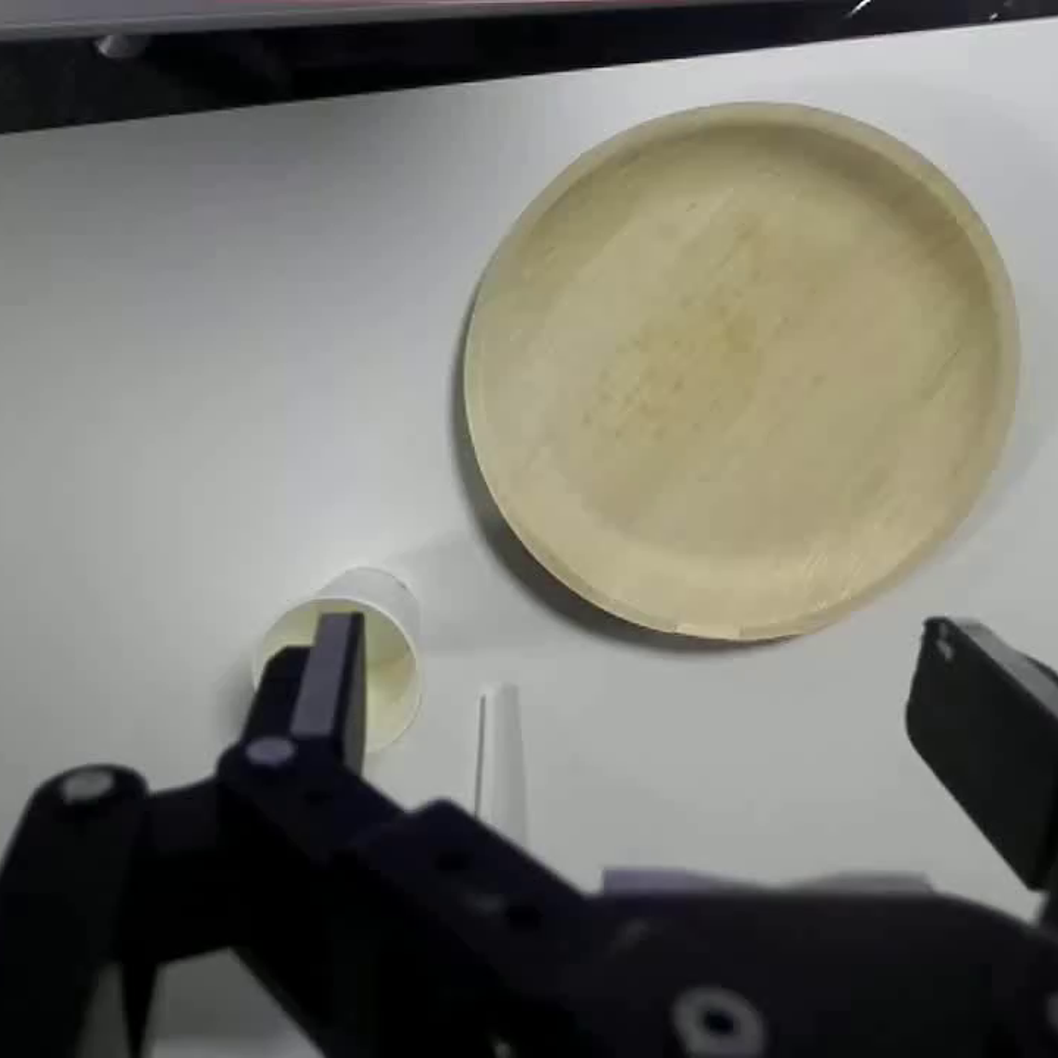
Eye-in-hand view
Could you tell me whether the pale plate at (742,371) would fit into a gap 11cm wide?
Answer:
no
